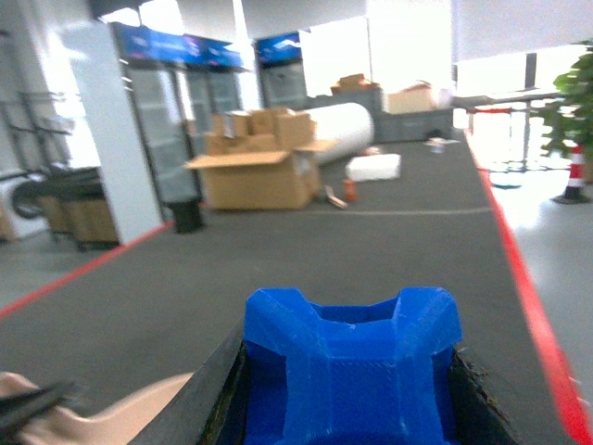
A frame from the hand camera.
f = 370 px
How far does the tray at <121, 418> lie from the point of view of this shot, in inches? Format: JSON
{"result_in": 12}
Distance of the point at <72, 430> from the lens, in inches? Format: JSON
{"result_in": 11}
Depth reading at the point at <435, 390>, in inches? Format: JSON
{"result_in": 3}
